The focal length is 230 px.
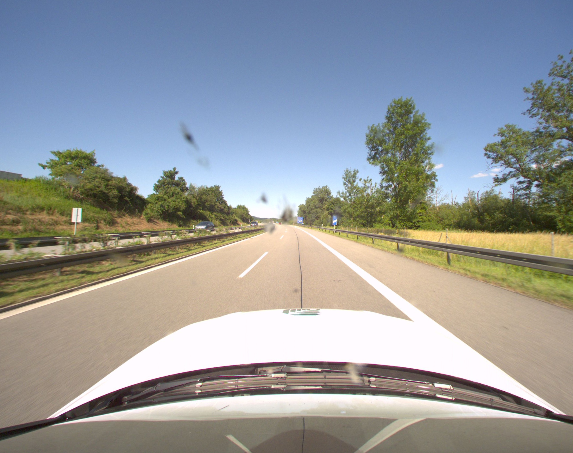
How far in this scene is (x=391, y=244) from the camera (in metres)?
15.4

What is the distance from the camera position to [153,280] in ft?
22.2

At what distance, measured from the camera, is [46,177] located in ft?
94.5

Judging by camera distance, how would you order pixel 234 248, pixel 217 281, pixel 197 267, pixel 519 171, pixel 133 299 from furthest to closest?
pixel 519 171 > pixel 234 248 > pixel 197 267 > pixel 217 281 > pixel 133 299

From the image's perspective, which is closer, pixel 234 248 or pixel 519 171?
pixel 234 248

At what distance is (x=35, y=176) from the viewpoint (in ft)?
91.8

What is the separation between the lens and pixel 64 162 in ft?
107

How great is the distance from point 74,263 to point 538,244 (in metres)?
17.6

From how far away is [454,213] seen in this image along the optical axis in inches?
2048

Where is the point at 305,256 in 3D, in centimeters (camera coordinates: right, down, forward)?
(92, 134, 1057)

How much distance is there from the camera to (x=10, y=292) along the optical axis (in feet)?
16.7

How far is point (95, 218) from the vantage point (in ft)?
93.6

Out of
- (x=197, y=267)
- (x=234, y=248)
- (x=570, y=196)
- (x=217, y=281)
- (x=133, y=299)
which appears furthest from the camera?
(x=570, y=196)

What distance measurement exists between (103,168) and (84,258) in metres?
36.7

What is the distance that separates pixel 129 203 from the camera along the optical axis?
36806 mm

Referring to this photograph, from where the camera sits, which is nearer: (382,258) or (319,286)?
(319,286)

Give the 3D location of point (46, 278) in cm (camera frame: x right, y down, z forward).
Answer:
(-604, 128, 616)

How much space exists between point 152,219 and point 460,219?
205 ft

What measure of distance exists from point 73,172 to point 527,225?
68.0 metres

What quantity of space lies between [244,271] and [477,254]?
22.6 ft

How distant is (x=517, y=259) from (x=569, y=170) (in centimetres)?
4108

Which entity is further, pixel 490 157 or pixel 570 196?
pixel 490 157

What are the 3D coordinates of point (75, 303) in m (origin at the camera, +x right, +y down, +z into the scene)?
(-4.16, 1.51, 4.81)
